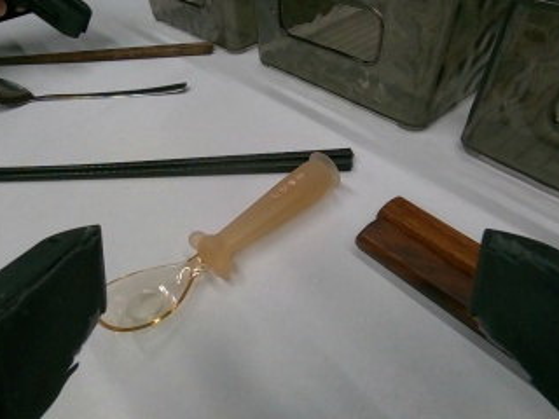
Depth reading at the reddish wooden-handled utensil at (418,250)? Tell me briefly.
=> Roughly 160 millimeters.
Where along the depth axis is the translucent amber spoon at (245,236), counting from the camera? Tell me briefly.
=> Its depth is about 176 millimeters.
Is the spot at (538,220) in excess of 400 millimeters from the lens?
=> no
